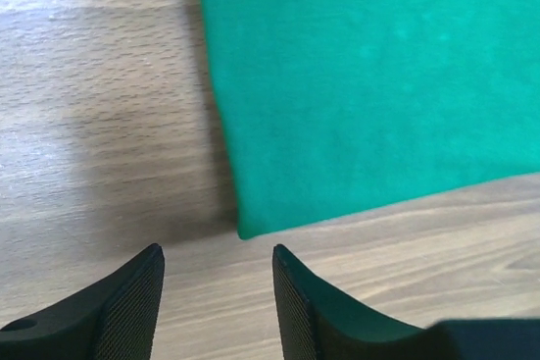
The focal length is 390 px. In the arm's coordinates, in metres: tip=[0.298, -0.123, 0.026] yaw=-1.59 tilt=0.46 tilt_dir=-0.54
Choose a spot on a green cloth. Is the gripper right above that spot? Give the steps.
Green cloth: pixel (373, 86)
Going straight down, the gripper lands at: (208, 234)
Error right in the image ≈ 0.062 m
Error up in the image ≈ 0.059 m
Image right, in the arm's axes = (cos(yaw), sin(yaw)) = (cos(-1.59), sin(-1.59)) = (-0.019, -1.000)
Image up, in the arm's axes = (-sin(yaw), cos(yaw)) = (1.000, -0.019)
Move = error right · image right + error up · image up = 0.062 · (-0.019, -1.000) + 0.059 · (1.000, -0.019) = (0.058, -0.063) m
New position = tip + move = (0.298, -0.123) + (0.058, -0.063) = (0.356, -0.186) m
Distance to move = √(0.058² + (-0.063)²) = 0.086 m
Lined up (within 0.02 m)? 0.086 ≥ 0.02, so no
